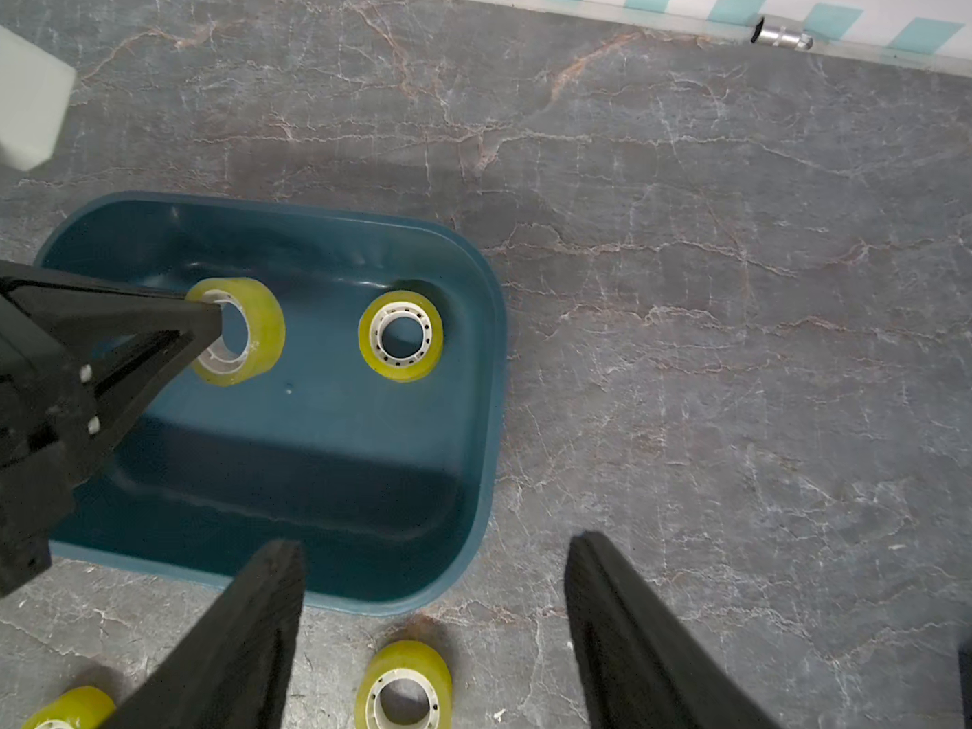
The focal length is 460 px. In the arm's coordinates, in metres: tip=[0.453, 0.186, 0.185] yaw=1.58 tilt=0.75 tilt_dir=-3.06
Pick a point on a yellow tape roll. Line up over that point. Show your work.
Yellow tape roll: at (404, 661)
Spot straight below the gripper: (455, 506)
Offset right in the image ≈ -0.026 m
Offset up in the image ≈ -0.069 m
Image right, in the arm's axes = (cos(yaw), sin(yaw)) = (cos(1.58), sin(1.58)) = (-0.009, 1.000)
Image up, in the arm's axes = (-sin(yaw), cos(yaw)) = (-1.000, -0.009)
Move = offset right * image right + offset up * image up = -0.026 * (-0.009, 1.000) + (-0.069) * (-1.000, -0.009) = (0.069, -0.025) m
New position = tip + move = (0.453, 0.186) + (0.069, -0.025) = (0.522, 0.161) m
Length of the move = sqrt(0.069^2 + (-0.025)^2) = 0.073 m
Lined up to begin with (within 0.02 m)? 0.073 >= 0.02, so no
